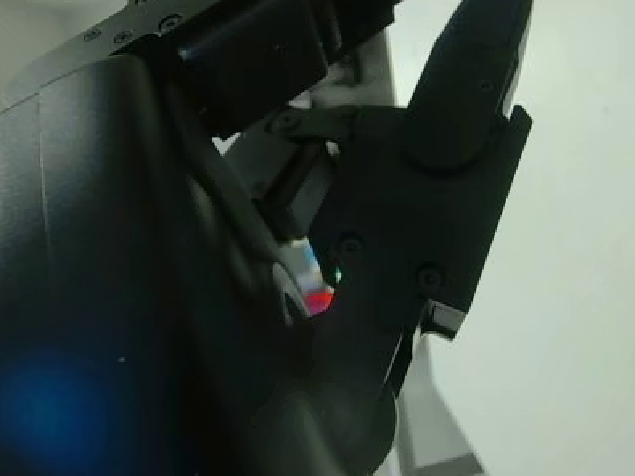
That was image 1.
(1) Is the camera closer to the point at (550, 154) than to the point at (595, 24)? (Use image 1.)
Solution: No.
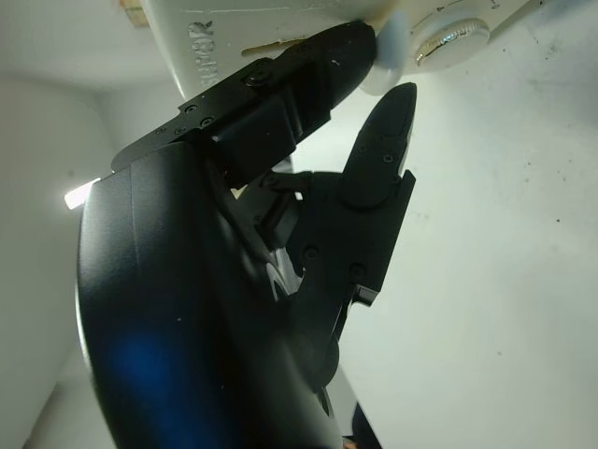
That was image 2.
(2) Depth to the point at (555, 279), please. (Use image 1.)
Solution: Somewhere near 374 mm.
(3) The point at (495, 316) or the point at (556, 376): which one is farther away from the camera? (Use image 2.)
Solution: the point at (495, 316)
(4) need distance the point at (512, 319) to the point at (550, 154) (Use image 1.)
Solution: About 198 mm apart.
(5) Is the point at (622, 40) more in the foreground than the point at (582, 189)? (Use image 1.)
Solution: Yes.
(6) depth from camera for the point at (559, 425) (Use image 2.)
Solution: Around 176 mm.
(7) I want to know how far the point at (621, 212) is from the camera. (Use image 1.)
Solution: Depth: 281 mm.
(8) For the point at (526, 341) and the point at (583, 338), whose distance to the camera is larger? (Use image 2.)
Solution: The farther one is the point at (526, 341).
